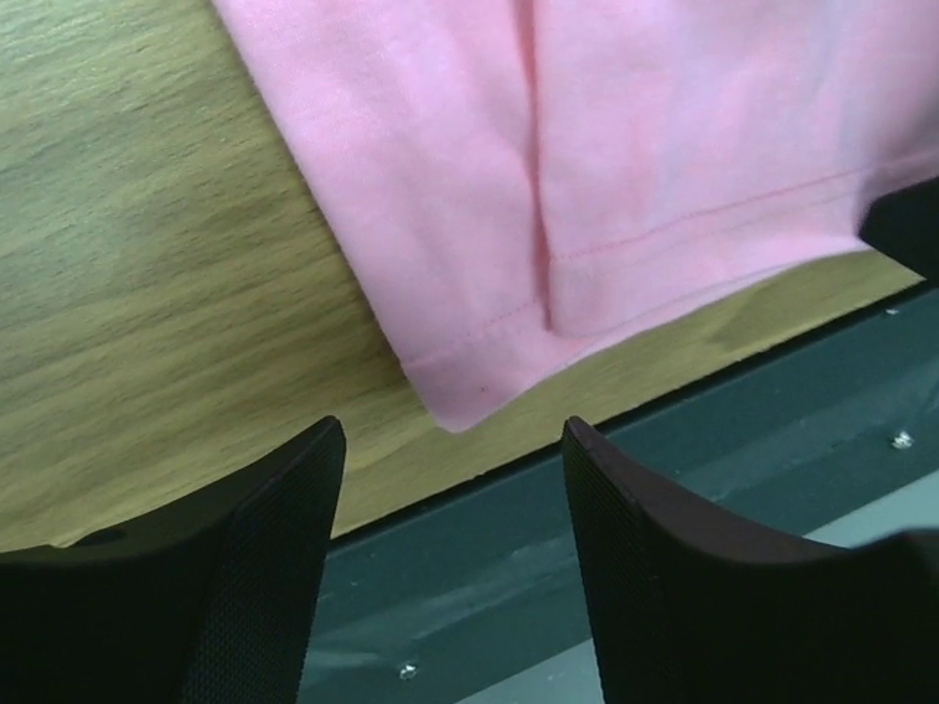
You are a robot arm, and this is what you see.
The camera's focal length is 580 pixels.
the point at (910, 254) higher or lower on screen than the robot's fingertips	higher
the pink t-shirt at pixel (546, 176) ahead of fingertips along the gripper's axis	4 cm
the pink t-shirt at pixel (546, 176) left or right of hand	right
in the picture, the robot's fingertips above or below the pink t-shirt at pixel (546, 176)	below
